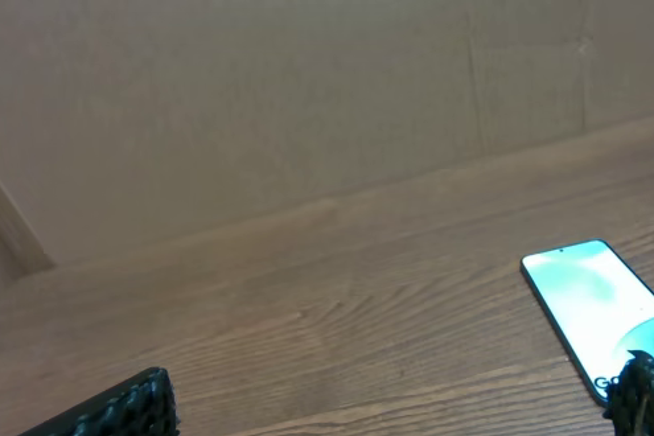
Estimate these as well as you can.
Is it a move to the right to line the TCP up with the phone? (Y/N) Y.
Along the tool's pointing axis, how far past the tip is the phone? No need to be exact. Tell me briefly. The phone: 17 cm.
